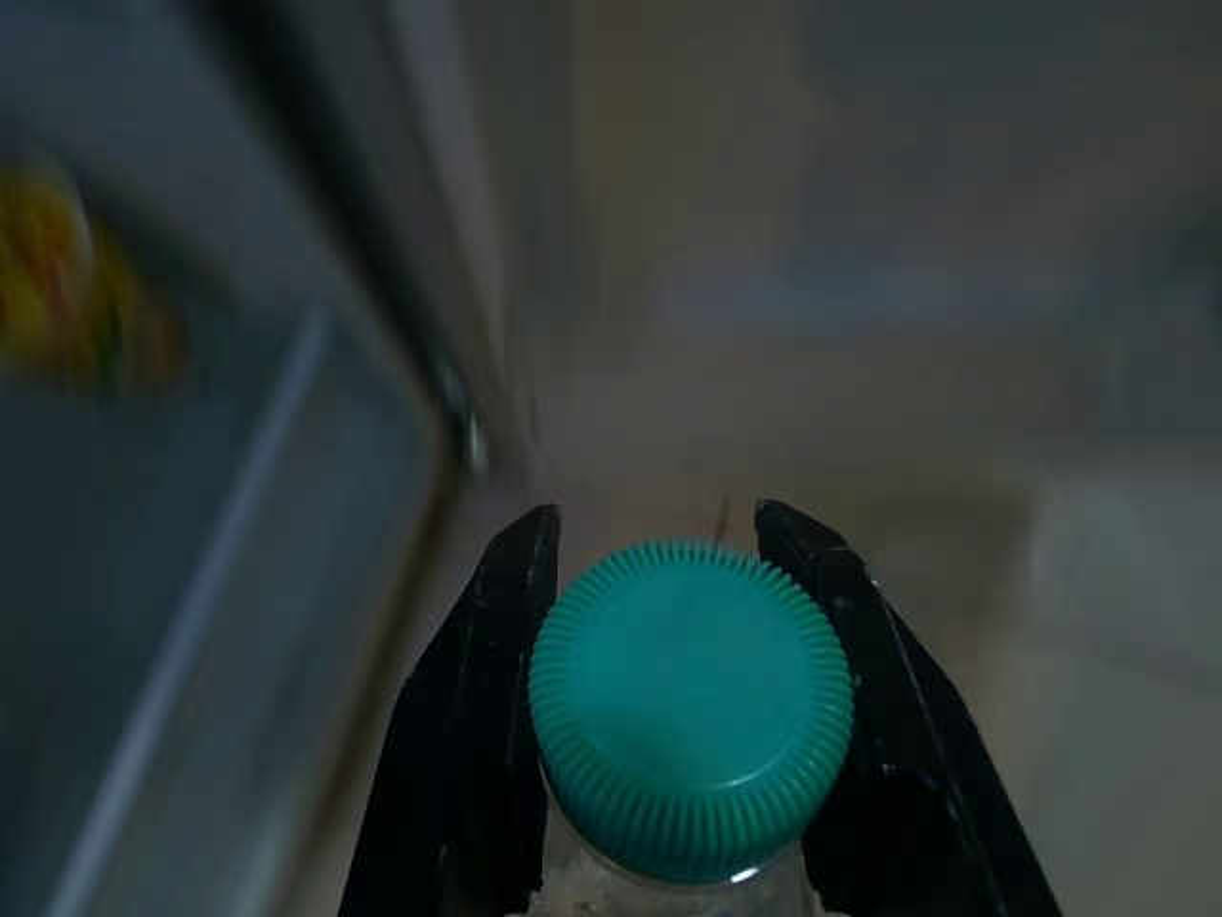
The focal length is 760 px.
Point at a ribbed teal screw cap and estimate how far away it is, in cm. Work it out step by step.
Position in the image: (694, 692)
Edge pixels: (531, 713), (850, 713)
Size in the image = 850 - 531 = 319 px
Actual size ≈ 2.9 cm
Depth = focal length * actual size / size in the image = 760 * 2.9 / 319 = 6.9 cm
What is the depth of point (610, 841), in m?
0.065
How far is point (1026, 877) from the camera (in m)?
0.060
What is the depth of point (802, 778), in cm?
6.5
